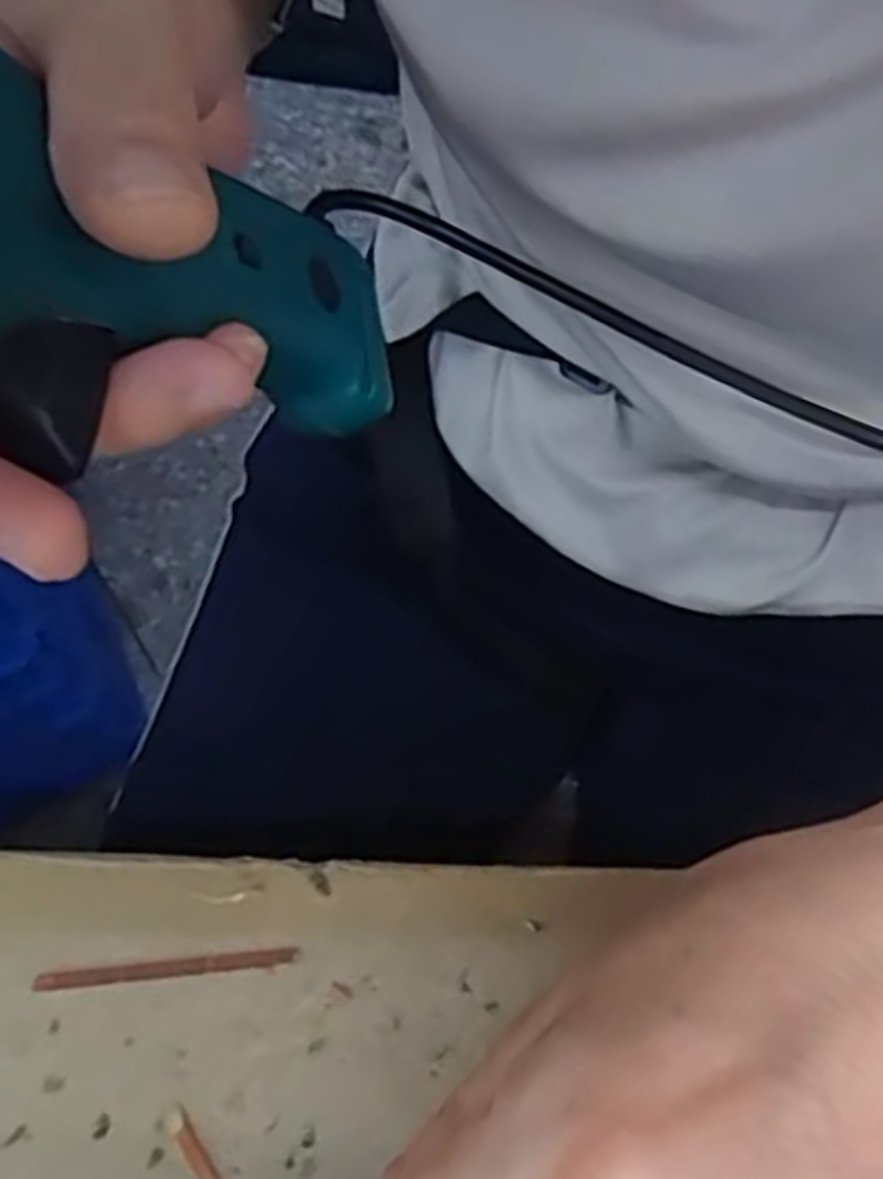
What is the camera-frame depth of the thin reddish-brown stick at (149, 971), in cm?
19.4
